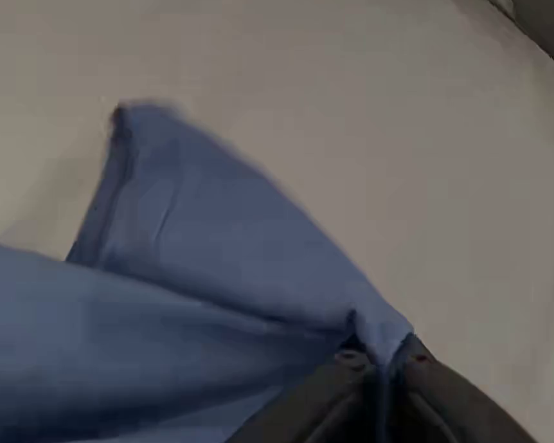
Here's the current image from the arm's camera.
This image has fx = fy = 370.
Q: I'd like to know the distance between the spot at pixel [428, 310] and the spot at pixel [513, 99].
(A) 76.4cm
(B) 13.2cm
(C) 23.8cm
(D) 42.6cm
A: D
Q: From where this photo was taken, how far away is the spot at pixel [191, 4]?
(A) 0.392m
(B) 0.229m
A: A
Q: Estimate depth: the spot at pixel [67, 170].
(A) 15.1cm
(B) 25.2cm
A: B
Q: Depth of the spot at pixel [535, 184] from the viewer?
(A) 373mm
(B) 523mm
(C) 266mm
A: A
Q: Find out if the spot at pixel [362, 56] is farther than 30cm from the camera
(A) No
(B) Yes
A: B
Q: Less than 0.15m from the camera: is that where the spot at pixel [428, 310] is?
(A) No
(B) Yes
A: A
